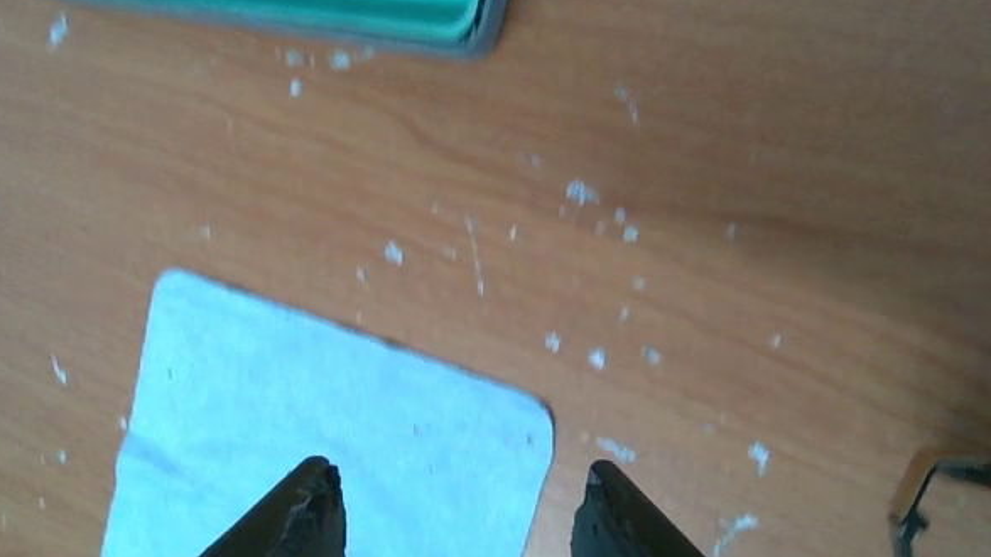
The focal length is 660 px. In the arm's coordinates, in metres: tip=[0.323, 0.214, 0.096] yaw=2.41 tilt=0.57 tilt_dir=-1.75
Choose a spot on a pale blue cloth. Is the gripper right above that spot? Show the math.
Pale blue cloth: at (254, 387)
Where the gripper would land: (565, 377)
Offset right in the picture ≈ -0.099 m
Offset up in the picture ≈ -0.008 m
Picture right, in the arm's axes = (cos(yaw), sin(yaw)) = (cos(2.41), sin(2.41)) = (-0.744, 0.668)
Picture up, in the arm's axes = (-sin(yaw), cos(yaw)) = (-0.668, -0.744)
Move = offset right × picture right + offset up × picture up = -0.099 × (-0.744, 0.668) + (-0.008) × (-0.668, -0.744) = (0.079, -0.060) m
Goal = tip + move = (0.323, 0.214) + (0.079, -0.060) = (0.402, 0.154) m
Length of the move = √(0.079² + (-0.060)²) = 0.099 m
Lined up (within 0.02 m)? 0.099 ≥ 0.02, so no
